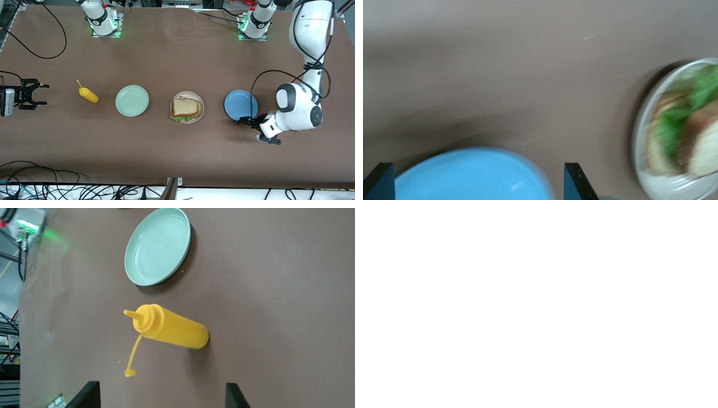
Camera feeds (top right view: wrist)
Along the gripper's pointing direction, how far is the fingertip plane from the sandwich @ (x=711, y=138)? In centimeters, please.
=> Approx. 16.2 cm.
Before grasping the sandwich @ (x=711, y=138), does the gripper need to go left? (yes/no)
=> No.
